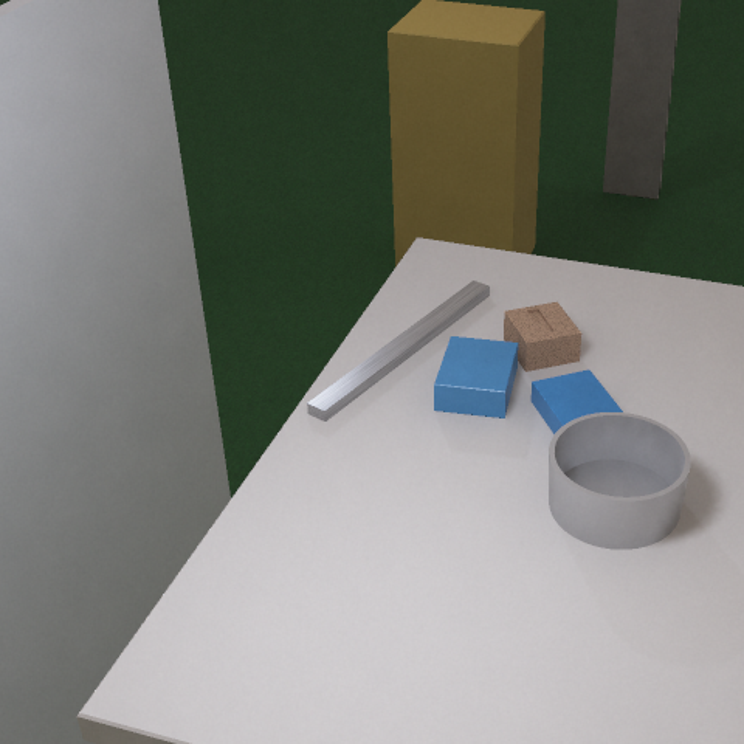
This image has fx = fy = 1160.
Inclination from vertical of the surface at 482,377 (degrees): 90
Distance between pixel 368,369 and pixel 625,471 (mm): 277
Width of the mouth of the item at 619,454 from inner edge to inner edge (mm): 107
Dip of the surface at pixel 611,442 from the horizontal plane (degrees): 88
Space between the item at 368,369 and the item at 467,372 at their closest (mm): 39
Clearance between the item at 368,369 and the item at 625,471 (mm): 220
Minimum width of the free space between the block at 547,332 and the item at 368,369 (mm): 59
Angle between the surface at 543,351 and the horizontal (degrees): 90
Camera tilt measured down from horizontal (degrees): 35
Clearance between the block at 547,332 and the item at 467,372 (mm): 6
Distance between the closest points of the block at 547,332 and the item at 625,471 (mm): 150
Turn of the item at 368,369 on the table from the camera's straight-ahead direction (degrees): 40
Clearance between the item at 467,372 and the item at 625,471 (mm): 92
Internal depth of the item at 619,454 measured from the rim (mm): 47
